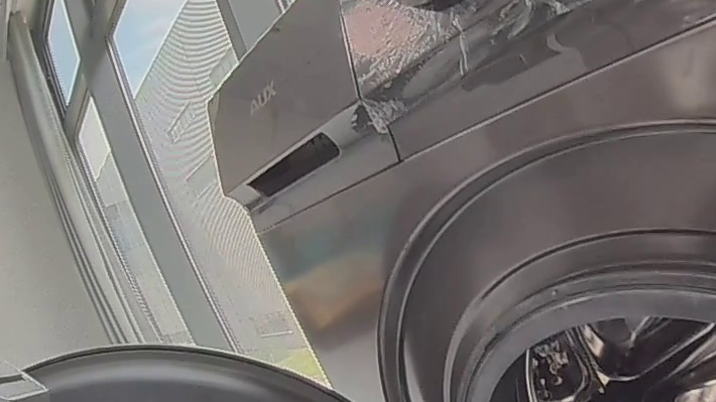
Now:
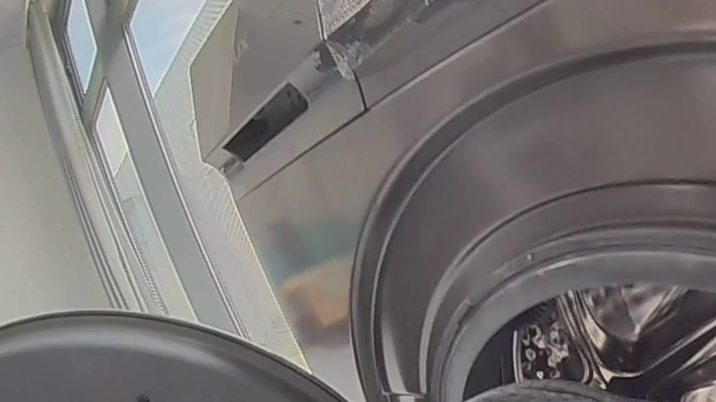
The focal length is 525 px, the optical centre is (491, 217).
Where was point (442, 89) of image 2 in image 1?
[475, 147]
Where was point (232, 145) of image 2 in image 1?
[257, 182]
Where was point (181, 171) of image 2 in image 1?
[166, 180]
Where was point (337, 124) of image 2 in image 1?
[369, 171]
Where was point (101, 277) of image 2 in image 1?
[86, 286]
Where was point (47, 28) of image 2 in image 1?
[28, 40]
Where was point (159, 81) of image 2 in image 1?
[139, 86]
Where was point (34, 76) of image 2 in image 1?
[16, 88]
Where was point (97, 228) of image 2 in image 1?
[82, 240]
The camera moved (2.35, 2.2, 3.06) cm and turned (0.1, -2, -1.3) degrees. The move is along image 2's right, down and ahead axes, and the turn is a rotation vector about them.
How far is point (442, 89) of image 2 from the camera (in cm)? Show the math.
In image 1: (475, 147)
Lens distortion: small
Corrected for the turn = (475, 147) rotated by (-0.1, 2, 1.3) degrees = (495, 148)
Parallax in y = 148 - 89 = 59 px
Pixels from centre = 148 - 217 = -69 px
Depth = (focal length * move down - pixels from centre * move ahead) / parallax = (525 * 2.2 - (-69) * 3.06) / 59 = (1155 - (-211.14)) / 59 = 1366.14 / 59 = 23.2 cm
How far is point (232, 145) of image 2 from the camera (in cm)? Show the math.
In image 1: (257, 182)
Lens distortion: too large to triangulate
Estimated depth ~ 35.6 cm
